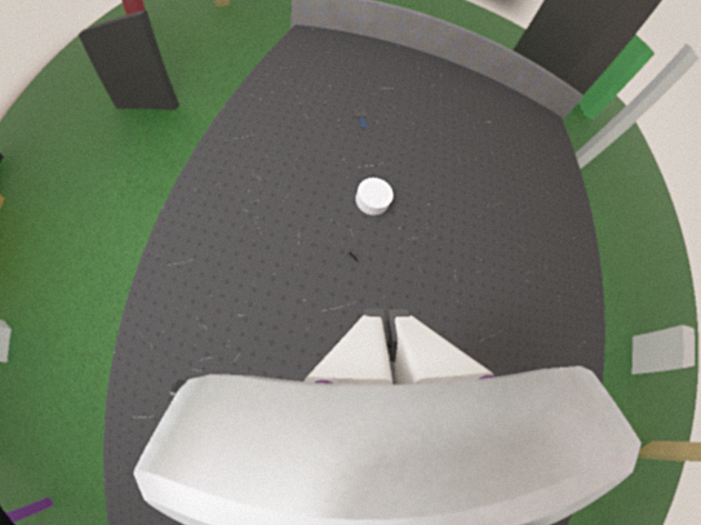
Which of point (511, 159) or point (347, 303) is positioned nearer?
point (347, 303)

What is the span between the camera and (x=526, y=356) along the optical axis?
33.7 centimetres

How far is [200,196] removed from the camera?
346 millimetres

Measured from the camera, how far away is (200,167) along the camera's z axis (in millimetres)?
361

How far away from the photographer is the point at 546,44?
0.980m

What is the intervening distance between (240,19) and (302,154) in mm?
2257

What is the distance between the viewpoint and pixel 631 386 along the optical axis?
3.181 feet

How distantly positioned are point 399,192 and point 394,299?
0.519 feet

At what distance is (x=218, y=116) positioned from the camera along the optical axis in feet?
1.294

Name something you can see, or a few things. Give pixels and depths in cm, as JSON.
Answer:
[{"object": "cap", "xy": [373, 196], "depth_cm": 35.6}, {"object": "key", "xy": [360, 115], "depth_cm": 42.6}]

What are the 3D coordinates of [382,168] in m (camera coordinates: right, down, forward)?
(0.049, -0.143, 0.399)

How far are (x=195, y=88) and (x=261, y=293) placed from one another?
5.089 feet

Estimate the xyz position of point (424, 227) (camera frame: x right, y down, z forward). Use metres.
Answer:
(0.104, -0.049, 0.377)

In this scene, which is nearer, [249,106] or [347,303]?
[347,303]

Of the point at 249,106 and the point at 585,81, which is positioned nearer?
the point at 249,106

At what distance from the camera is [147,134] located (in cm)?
104.7

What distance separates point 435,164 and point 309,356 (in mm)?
349

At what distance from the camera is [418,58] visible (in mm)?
527
